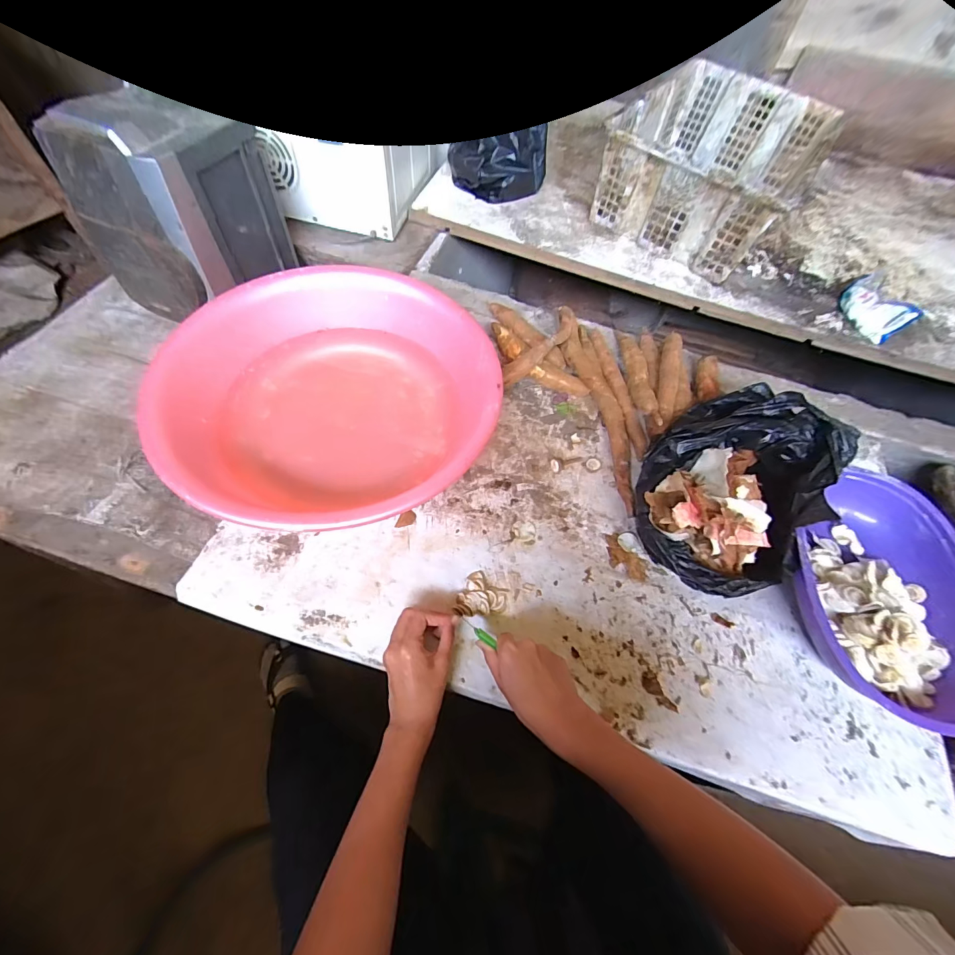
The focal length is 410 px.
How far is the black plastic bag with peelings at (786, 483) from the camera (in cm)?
53.6
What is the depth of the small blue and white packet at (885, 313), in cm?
73.7
